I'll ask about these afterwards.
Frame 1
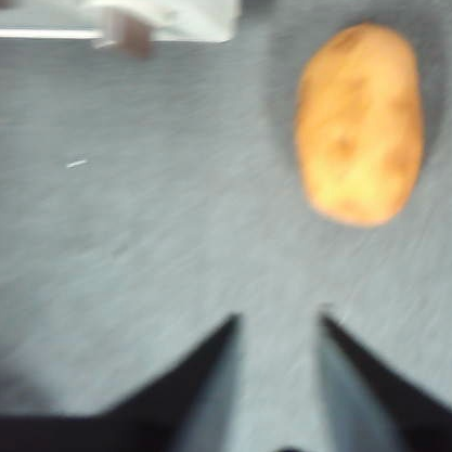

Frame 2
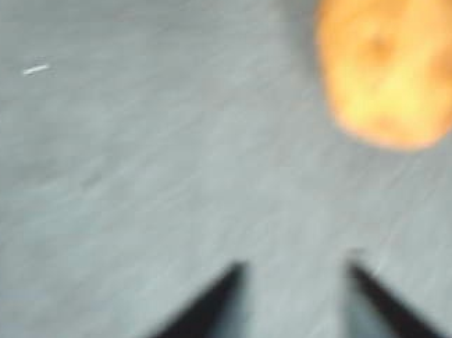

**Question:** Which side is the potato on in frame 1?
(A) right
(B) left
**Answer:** (A) right

